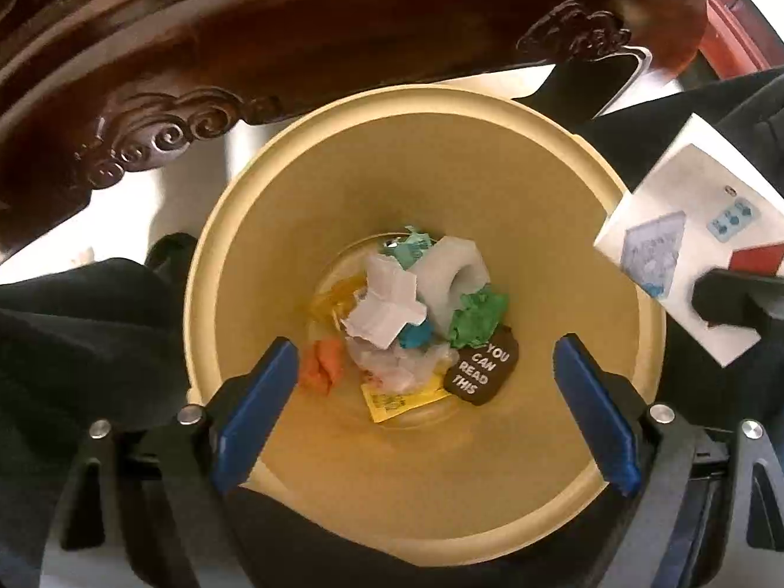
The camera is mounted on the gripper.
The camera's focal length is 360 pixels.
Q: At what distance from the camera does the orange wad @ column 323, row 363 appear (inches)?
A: Along the camera's viewing axis, the orange wad @ column 323, row 363 is 13.9 inches out.
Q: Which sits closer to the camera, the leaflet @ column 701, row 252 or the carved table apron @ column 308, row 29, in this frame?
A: Of the leaflet @ column 701, row 252 and the carved table apron @ column 308, row 29, the shallower in depth is the leaflet.
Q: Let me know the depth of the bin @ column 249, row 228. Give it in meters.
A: The z-distance from the camera to the bin @ column 249, row 228 is 0.184 meters.
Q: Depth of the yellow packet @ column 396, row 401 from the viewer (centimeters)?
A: The distance between the lens and the yellow packet @ column 396, row 401 is 37.1 centimeters.
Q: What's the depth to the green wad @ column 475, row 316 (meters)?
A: From the lens, the green wad @ column 475, row 316 is about 0.379 meters away.
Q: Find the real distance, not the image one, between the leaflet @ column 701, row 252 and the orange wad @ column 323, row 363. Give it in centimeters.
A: The distance from the leaflet @ column 701, row 252 to the orange wad @ column 323, row 363 is 35.2 centimeters.
